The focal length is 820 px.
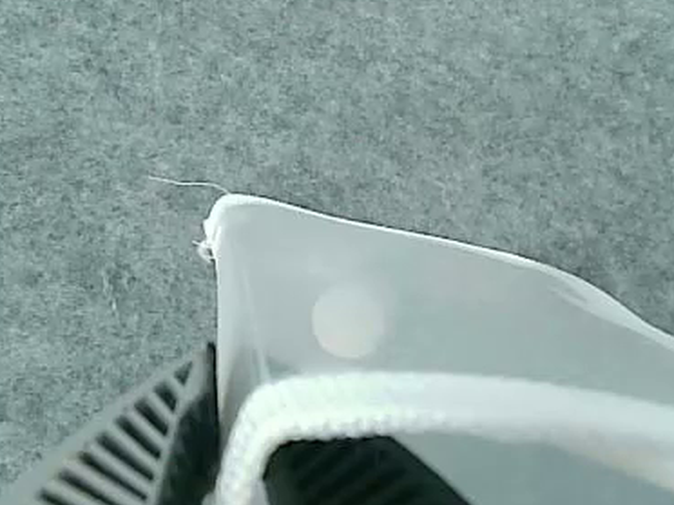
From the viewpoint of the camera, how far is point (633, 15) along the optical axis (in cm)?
37.1

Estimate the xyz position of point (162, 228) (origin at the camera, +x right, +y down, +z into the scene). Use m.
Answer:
(-0.066, -0.009, 0.307)

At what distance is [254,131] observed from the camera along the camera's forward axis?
12.78 inches

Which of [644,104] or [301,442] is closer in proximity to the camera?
[301,442]

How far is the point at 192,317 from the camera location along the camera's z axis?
0.983 ft

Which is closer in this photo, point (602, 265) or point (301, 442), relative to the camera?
point (301, 442)

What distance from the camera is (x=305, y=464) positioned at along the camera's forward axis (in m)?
0.107

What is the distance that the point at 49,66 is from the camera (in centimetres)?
32.2

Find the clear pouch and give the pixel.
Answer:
(508, 368)

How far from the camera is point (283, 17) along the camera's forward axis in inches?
13.53

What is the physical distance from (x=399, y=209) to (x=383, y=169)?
1.8 cm

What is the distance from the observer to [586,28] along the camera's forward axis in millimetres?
365

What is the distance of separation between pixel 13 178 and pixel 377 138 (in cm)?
14.1

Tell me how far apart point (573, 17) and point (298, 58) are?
0.408 feet

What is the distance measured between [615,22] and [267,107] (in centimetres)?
16.0

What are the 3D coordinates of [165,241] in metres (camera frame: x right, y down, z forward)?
(-0.065, -0.004, 0.306)

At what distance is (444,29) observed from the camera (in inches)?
13.89
